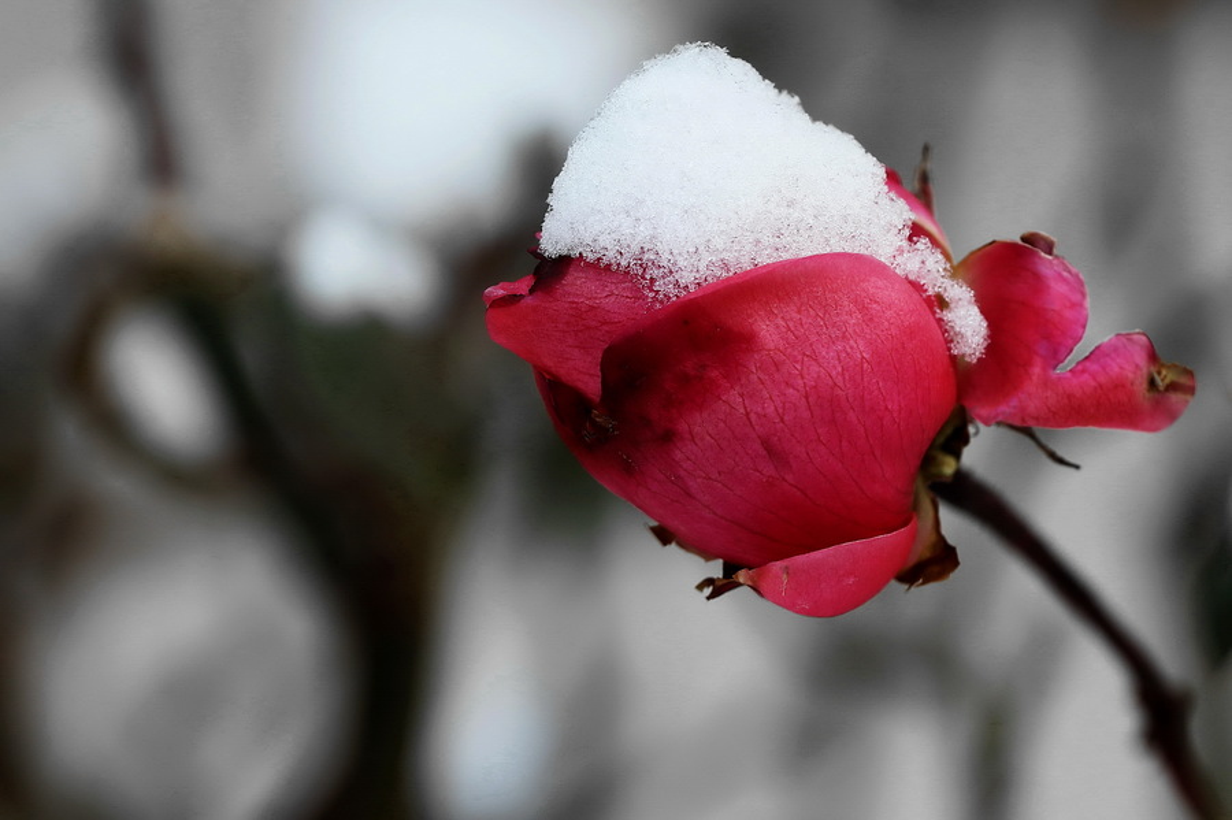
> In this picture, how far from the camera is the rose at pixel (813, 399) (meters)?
0.089
